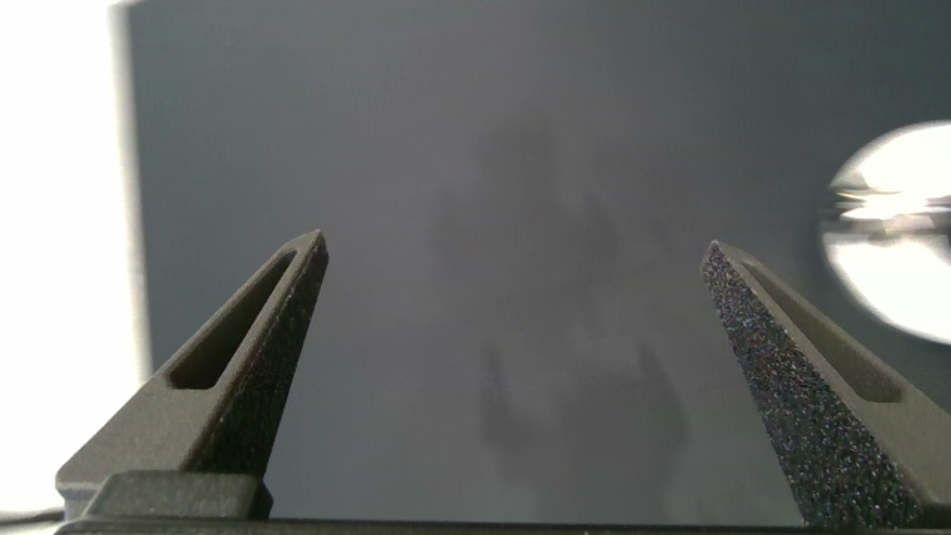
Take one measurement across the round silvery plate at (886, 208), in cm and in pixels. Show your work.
True span ≈ 12.2 cm
Edges: (885, 135), (885, 321)
Span in pixels = 321 - 135 = 186 px
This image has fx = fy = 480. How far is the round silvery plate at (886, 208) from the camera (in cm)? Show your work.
Distance from the camera = focal length · true span / span in pixels = 480 · 12.2 / 186 = 31.5 cm
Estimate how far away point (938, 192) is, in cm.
30.0
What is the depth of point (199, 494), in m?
0.061
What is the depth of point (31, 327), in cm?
44.9
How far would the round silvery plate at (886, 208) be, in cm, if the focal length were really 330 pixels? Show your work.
Distance from the camera = focal length · true span / span in pixels = 330 · 12.2 / 186 = 21.6 cm
